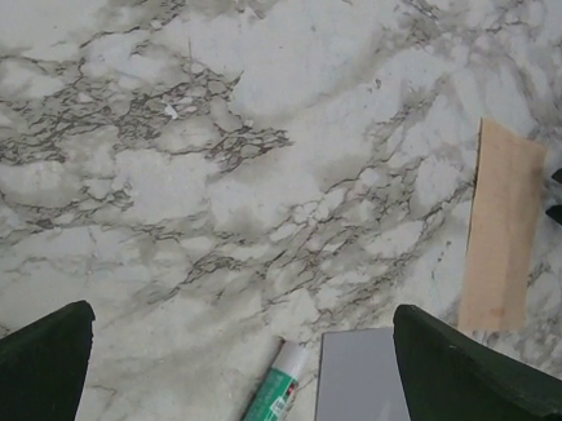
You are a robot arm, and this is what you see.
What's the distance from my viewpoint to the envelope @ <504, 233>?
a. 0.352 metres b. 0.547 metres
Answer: b
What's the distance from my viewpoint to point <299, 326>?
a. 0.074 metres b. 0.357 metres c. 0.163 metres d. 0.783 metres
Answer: b
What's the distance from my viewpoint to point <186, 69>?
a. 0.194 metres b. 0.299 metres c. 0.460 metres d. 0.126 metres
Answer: b
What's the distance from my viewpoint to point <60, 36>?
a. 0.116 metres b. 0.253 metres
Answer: b
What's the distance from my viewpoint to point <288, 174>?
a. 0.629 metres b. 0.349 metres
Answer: b
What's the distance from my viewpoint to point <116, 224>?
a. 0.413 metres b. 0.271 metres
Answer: b
